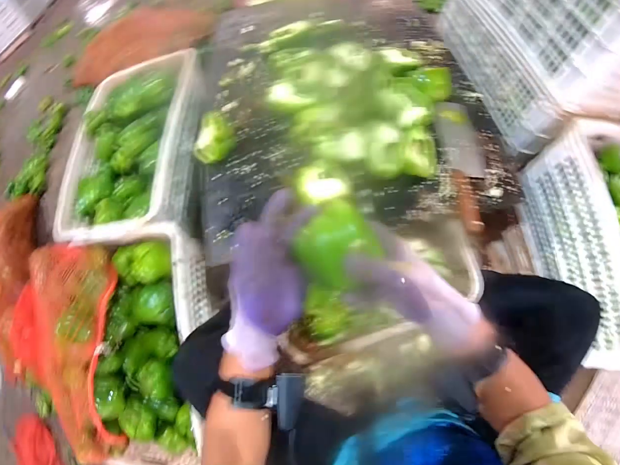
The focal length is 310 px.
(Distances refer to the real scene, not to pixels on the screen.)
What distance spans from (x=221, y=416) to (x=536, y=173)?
0.725 meters

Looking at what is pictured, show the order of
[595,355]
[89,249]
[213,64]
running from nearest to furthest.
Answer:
1. [595,355]
2. [89,249]
3. [213,64]

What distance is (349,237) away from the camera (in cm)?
28.9

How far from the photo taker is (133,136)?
61.7cm

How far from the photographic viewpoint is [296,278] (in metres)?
0.341

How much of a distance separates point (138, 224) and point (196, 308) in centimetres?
20.8

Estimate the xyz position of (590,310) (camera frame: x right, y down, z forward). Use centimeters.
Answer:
(45.5, 12.2, 33.3)

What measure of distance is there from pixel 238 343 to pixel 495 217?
27.76 inches

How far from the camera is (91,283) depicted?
0.480 metres

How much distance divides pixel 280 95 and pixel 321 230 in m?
0.374

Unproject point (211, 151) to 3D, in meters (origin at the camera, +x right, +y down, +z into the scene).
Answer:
(-0.176, -0.142, 0.508)

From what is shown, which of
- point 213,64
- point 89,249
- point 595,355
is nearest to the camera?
point 595,355

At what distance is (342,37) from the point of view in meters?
0.620

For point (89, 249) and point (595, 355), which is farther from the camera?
point (89, 249)

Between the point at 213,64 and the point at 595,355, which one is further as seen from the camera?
the point at 213,64

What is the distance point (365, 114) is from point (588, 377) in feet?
3.615

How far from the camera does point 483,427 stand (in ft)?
1.016

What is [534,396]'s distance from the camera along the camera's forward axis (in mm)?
220

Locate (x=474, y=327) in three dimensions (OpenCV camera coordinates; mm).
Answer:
(157, 91, 254)

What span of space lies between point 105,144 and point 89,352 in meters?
0.499

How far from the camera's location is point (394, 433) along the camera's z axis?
0.333 metres

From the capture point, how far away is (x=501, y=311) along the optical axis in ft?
1.628
